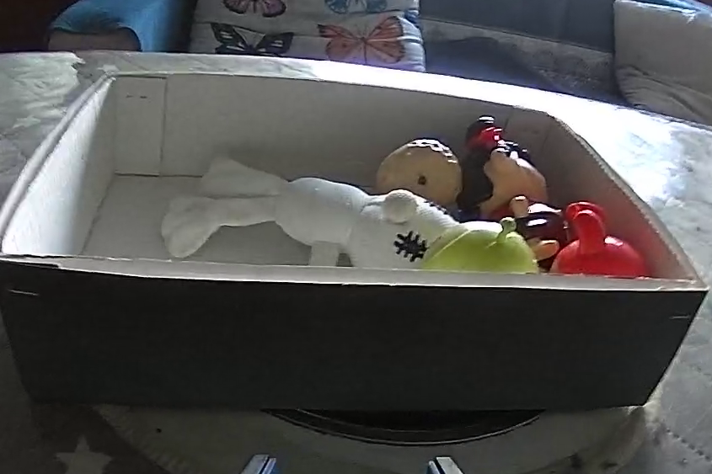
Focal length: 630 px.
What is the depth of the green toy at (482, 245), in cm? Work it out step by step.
Real size ≈ 3.8 cm
Edge pixels: (432, 245), (529, 245)
Size in pixels = 529 - 432 = 97 px
Distance = focal length × real size / size in pixels = 630 × 3.8 / 97 = 24.7 cm
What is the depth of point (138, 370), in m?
0.222
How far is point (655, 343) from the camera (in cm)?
24.6
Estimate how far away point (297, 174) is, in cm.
38.2
